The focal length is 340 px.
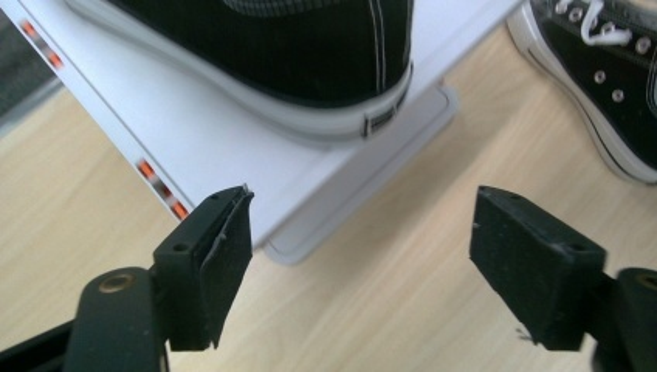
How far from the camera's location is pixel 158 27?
0.136m

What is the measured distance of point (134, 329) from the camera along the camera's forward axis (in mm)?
54

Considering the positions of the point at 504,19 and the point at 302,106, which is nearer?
the point at 302,106

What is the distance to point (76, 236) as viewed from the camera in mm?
318

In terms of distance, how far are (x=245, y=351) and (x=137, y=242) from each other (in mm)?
144

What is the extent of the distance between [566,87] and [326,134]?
31.3 cm

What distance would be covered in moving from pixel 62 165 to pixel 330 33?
360mm

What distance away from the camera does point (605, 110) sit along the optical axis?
29.7 centimetres

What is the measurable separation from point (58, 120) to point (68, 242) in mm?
135

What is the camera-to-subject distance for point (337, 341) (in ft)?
0.950

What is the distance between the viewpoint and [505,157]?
326 millimetres

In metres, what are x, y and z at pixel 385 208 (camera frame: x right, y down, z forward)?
(0.055, 0.022, 0.317)

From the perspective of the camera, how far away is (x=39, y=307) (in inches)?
11.85

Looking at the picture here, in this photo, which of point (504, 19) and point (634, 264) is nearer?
point (504, 19)

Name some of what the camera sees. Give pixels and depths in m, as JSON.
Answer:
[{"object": "black sneaker", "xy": [296, 53], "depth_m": 0.109}, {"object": "white two-level rack", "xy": [217, 148], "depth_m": 0.156}]

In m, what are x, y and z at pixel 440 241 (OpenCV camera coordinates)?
(0.105, 0.051, 0.308)

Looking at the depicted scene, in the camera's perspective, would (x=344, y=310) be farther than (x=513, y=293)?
Yes

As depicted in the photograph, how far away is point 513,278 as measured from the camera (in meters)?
0.082
